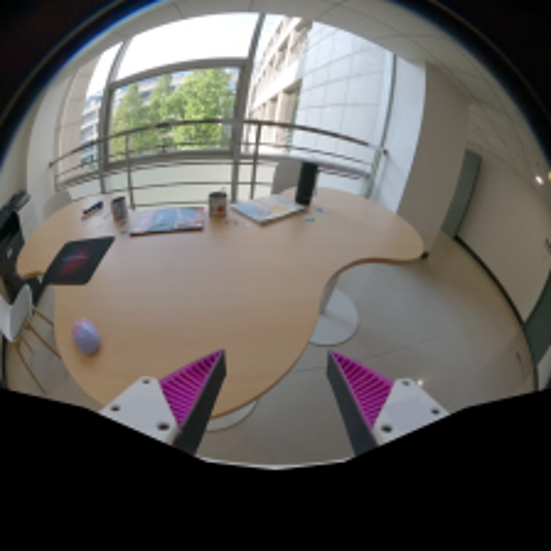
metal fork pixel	No metal fork in view
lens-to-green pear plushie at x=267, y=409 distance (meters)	No green pear plushie visible
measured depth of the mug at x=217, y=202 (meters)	0.728
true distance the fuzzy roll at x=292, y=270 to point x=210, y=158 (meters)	Not in the image
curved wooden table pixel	x=222, y=271
